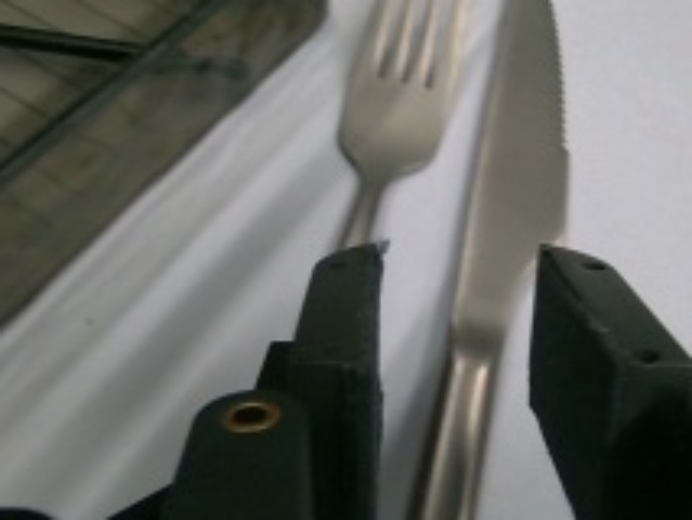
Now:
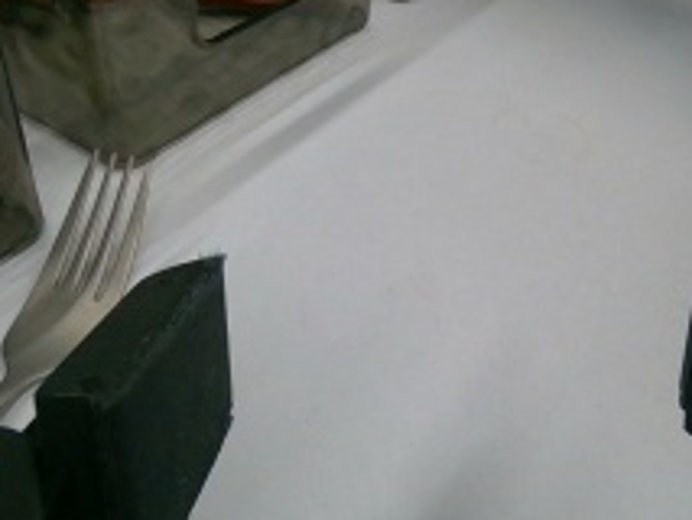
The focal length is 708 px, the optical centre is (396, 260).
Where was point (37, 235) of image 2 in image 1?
[325, 15]
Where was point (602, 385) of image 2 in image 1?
out of view
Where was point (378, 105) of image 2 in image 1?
out of view
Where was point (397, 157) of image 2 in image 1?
out of view
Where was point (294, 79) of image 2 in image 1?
out of view
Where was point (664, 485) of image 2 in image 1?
out of view
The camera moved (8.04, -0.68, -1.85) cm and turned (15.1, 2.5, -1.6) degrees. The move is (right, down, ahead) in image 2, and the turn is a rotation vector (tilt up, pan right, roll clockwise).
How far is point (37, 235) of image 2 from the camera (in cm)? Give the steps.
In image 1: (325, 15)
Lens distortion: small
With the camera's turn undone = (325, 15) rotated by (-15.1, -2.5, 1.6) degrees = (302, 208)
Disparity in x = 302 - 37 = 265 px
Pixels from centre = 302 - 396 = -94 px
Depth = (focal length · move right - pixels from centre · move ahead) / disparity = (708 · 8.04 - (-94) · (-1.85)) / 265 = (5692.32 - 173.9) / 265 = 5518.42 / 265 = 20.8 cm
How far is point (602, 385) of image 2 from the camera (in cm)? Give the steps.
In image 1: out of view, so can't triangulate
Depth ≈ 19.9 cm
